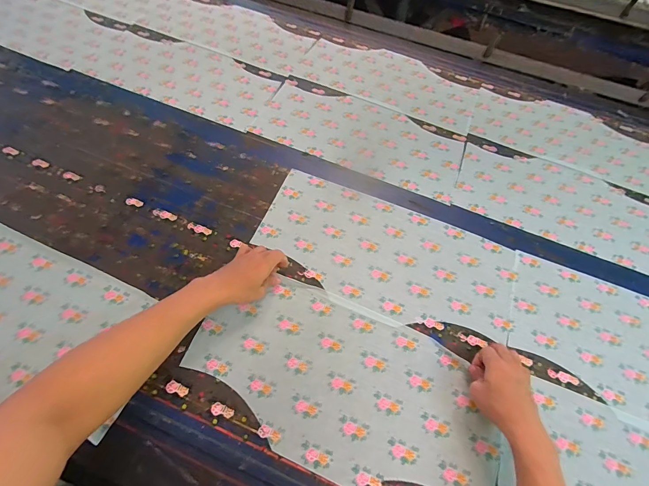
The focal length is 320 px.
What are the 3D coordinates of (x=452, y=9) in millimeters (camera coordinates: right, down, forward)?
(571, -1046, 1452)

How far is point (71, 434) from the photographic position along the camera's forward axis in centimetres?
31.2

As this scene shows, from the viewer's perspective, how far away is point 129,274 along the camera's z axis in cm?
56.7

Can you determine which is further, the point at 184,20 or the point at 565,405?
the point at 184,20

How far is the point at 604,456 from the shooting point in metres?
0.48

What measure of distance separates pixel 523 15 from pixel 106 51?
1.54m

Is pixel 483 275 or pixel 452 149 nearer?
pixel 483 275

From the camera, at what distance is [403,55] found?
38.21 inches

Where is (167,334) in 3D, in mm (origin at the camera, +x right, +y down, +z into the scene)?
(-202, 117, 417)

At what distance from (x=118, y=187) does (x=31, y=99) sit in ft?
1.25

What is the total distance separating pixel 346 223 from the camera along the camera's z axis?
650 millimetres

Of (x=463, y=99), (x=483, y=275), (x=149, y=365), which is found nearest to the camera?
(x=149, y=365)

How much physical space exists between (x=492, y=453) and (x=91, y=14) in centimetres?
146.2

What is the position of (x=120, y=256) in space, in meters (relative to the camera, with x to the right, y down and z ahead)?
(-0.368, 0.023, 0.584)

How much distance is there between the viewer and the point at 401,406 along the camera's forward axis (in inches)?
19.56

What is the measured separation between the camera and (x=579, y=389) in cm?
52.7

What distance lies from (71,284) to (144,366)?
0.28 meters

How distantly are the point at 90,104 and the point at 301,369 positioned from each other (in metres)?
0.78

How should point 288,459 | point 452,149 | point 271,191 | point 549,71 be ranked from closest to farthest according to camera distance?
1. point 288,459
2. point 271,191
3. point 452,149
4. point 549,71

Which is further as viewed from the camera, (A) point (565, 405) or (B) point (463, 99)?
(B) point (463, 99)

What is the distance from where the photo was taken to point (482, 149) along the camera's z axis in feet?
2.60

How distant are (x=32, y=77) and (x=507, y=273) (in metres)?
1.18

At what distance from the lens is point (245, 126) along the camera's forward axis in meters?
0.77
